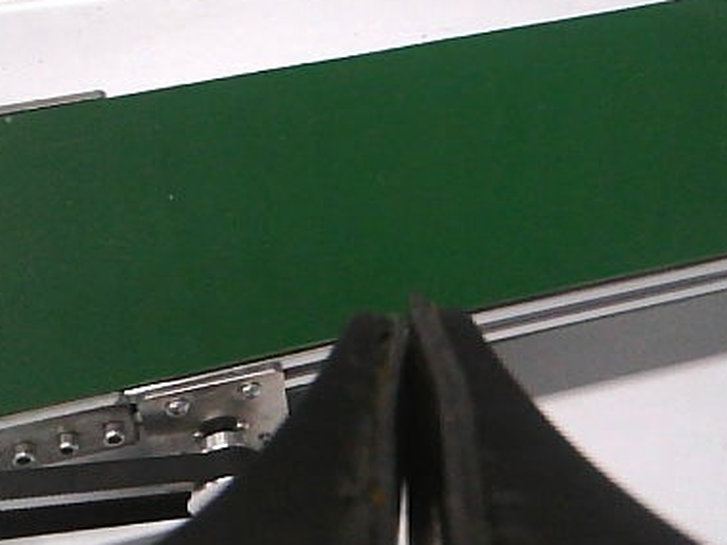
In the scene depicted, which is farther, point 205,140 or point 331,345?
point 205,140

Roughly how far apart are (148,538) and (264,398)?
76 millimetres

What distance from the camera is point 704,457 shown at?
14.87 inches

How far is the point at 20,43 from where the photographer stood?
0.549 meters

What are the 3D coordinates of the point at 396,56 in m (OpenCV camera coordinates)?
(0.015, -0.100, 0.427)

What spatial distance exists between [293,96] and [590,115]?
0.131 meters

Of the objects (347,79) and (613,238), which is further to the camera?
(347,79)

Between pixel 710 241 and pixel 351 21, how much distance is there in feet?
0.915

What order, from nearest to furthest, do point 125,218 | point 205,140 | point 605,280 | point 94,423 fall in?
1. point 94,423
2. point 605,280
3. point 125,218
4. point 205,140

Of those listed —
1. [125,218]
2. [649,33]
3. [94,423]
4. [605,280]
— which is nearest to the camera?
[94,423]

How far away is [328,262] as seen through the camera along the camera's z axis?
1.172ft

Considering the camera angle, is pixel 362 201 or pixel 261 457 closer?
pixel 261 457

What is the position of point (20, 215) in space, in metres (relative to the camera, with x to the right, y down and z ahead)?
(-0.135, -0.023, 0.377)

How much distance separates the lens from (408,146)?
39.2 cm

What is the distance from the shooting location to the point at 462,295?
1.136 ft

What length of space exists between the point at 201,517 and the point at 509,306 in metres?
0.278

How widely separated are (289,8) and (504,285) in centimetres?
28.8

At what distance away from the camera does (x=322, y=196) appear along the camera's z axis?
1.239 feet

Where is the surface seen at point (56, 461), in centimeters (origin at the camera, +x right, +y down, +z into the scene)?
(-10.2, 6.2, 33.1)

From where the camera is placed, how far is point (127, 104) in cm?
41.4

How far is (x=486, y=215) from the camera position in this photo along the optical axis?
368 mm

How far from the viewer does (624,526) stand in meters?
0.072

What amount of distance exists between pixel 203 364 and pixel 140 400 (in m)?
0.023
